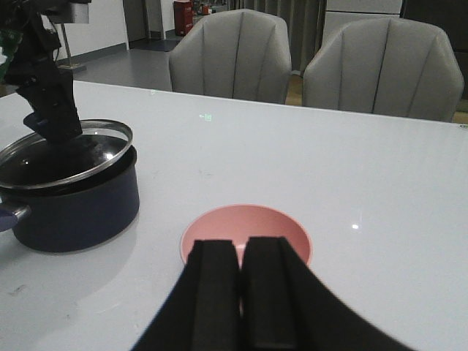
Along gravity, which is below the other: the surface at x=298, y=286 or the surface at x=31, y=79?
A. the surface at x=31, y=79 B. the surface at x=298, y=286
A
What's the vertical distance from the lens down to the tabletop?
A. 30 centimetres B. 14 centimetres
A
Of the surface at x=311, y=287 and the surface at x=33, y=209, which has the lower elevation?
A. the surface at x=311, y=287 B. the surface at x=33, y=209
B
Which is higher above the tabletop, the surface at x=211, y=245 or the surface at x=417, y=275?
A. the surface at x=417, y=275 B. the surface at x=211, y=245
B
